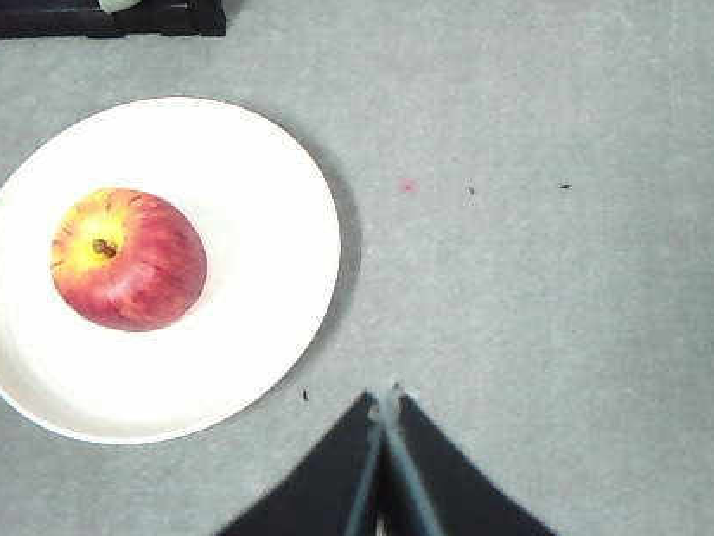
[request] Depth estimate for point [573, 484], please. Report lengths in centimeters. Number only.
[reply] 37.4
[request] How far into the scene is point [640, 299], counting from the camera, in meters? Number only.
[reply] 0.406
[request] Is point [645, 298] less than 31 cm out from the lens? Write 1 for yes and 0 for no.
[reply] 0
